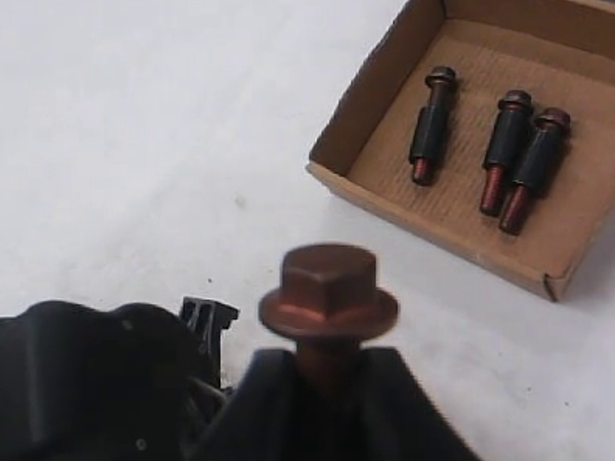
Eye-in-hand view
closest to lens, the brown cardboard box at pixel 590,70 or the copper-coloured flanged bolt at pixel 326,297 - the copper-coloured flanged bolt
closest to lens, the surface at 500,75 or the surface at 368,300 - the surface at 368,300
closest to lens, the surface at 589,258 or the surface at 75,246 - the surface at 589,258
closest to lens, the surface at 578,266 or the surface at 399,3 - the surface at 578,266
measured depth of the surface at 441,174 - 441 mm
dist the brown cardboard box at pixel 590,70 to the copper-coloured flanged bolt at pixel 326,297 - 378 mm
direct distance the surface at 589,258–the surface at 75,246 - 331 mm
